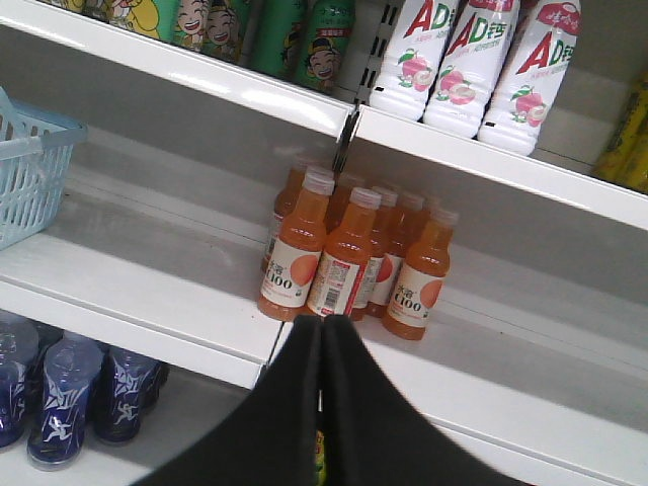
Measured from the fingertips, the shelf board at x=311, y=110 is 385 mm away.
